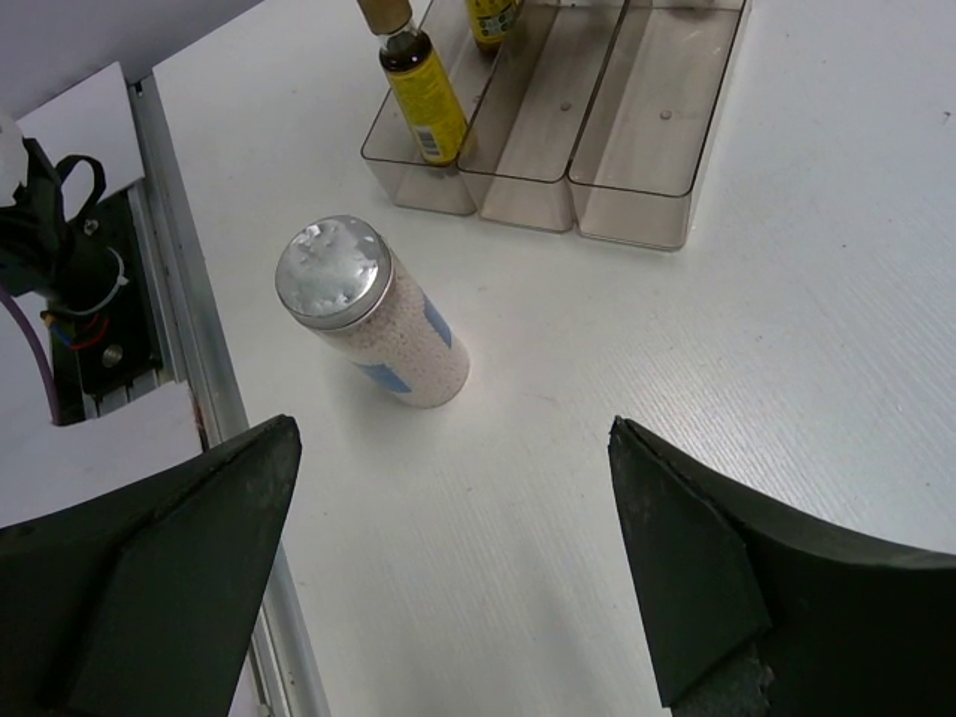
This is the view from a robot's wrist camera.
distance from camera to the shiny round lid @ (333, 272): 0.278 m.
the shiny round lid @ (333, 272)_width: 0.056 m.
